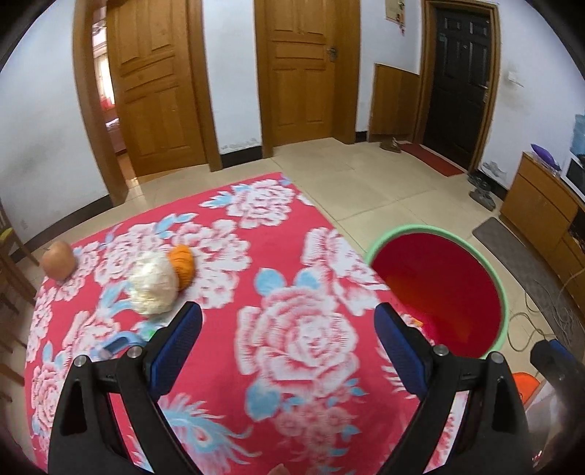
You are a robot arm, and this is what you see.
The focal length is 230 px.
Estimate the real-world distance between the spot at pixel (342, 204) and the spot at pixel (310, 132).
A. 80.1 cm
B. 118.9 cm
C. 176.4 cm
B.
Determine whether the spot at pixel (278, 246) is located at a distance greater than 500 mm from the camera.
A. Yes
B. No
B.
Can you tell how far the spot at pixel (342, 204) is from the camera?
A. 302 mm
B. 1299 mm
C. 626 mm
B.
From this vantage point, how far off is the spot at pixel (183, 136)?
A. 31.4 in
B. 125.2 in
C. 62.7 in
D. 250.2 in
C.
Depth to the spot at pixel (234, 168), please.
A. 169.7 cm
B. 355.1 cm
A.
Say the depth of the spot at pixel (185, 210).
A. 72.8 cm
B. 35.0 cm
B.
